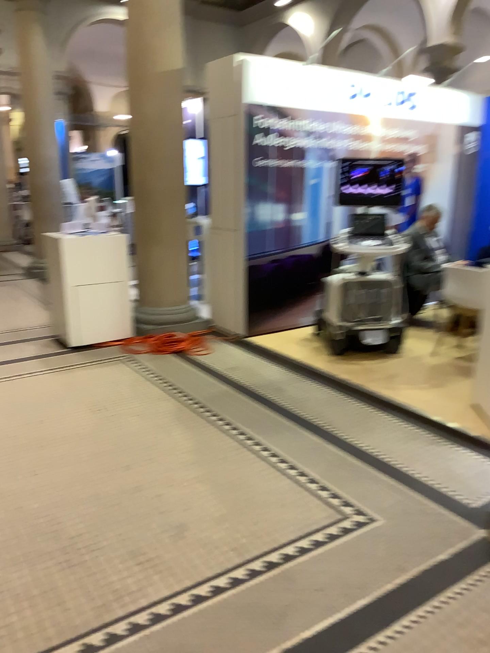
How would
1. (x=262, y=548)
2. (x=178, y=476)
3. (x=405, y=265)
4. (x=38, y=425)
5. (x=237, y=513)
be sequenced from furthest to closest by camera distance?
1. (x=405, y=265)
2. (x=38, y=425)
3. (x=178, y=476)
4. (x=237, y=513)
5. (x=262, y=548)

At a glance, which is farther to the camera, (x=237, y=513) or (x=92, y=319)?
(x=92, y=319)

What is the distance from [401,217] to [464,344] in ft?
4.13

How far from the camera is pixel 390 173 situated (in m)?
4.42

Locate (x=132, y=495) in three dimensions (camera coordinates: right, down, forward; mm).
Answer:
(-526, 831, 2564)

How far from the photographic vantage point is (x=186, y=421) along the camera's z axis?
11.1 ft

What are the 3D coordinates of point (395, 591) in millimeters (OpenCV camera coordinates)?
(548, 984, 1958)

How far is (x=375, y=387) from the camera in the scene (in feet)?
12.7

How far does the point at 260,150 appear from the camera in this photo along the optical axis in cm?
481

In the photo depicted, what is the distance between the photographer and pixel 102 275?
489cm

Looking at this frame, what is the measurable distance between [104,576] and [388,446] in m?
1.69

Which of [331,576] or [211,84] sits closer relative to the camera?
[331,576]

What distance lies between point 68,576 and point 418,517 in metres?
1.47

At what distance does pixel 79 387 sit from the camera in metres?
3.91

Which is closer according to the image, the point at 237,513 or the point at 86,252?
the point at 237,513

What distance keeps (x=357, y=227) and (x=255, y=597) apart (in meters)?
3.21

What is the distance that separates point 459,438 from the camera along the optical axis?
3129 mm

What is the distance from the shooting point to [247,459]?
2902 mm

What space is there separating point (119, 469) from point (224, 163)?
3.02 m

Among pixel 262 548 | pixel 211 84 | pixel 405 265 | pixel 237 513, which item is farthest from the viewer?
pixel 211 84

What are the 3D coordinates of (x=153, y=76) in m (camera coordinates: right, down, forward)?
(-0.82, -2.21, 4.92)

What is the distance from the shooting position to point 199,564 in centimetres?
210

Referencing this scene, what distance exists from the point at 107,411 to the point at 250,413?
93cm
